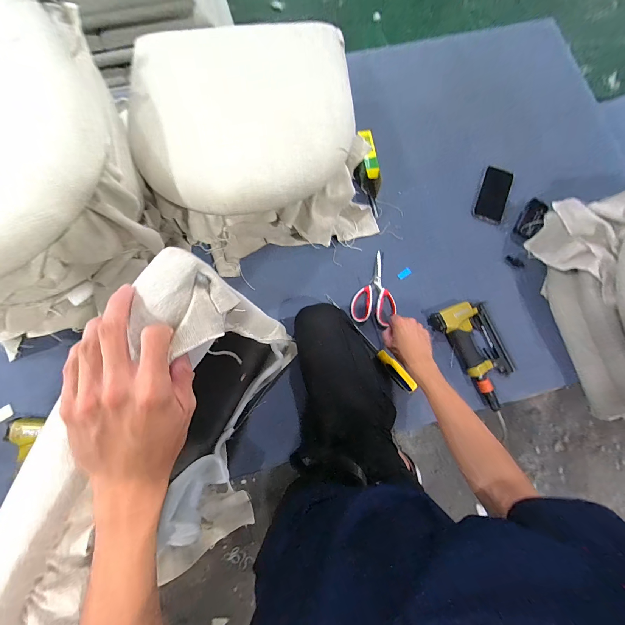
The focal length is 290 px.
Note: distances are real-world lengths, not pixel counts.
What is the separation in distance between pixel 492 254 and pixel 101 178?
0.862 metres

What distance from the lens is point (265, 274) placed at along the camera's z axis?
2.433 ft

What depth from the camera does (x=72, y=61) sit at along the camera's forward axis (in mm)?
485

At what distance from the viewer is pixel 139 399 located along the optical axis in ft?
0.694

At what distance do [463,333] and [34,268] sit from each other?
2.648 ft

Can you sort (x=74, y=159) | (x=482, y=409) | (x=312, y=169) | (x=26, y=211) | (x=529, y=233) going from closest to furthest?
(x=26, y=211), (x=74, y=159), (x=312, y=169), (x=482, y=409), (x=529, y=233)

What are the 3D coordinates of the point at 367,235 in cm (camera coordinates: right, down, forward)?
(14.5, -20.0, 76.7)

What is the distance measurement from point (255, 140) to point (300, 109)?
0.119 metres

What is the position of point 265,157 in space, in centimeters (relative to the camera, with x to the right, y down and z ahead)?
(-8.3, -27.3, 51.7)

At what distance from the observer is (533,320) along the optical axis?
734mm

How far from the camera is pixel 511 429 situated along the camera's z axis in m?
1.378

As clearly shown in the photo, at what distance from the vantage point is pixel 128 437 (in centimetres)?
21.9

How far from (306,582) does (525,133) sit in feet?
3.559

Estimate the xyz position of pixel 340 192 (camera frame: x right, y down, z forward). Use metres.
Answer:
(0.060, -0.257, 0.629)

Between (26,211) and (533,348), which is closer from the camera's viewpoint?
(26,211)

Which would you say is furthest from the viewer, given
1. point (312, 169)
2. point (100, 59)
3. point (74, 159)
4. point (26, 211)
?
point (100, 59)

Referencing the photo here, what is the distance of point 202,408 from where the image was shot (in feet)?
1.833

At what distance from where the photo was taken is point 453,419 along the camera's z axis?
1.565 ft

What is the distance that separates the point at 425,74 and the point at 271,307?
80.4 centimetres

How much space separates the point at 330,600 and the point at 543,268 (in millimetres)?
806

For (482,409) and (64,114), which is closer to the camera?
(64,114)

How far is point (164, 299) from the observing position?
0.253 meters

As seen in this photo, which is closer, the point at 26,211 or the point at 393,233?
the point at 26,211
